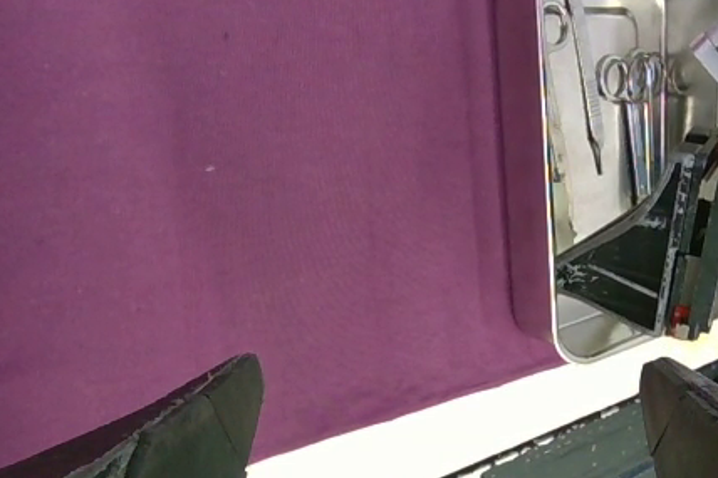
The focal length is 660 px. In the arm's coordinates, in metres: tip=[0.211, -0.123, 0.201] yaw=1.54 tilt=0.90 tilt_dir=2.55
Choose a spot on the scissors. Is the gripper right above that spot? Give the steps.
Scissors: at (631, 79)
Going straight down, the gripper lands at: (233, 283)
Gap right in the image ≈ 0.262 m
Gap up in the image ≈ 0.115 m
Image right, in the arm's axes = (cos(yaw), sin(yaw)) = (cos(1.54), sin(1.54)) = (0.031, 1.000)
Image up, in the arm's axes = (-sin(yaw), cos(yaw)) = (-1.000, 0.031)
Move = gap right · image right + gap up · image up = 0.262 · (0.031, 1.000) + 0.115 · (-1.000, 0.031) = (-0.107, 0.266) m
Target = tip + move = (0.211, -0.123) + (-0.107, 0.266) = (0.104, 0.143) m
Distance to move = √((-0.107)² + 0.266²) = 0.287 m
Lined up (within 0.02 m)? 0.287 ≥ 0.02, so no
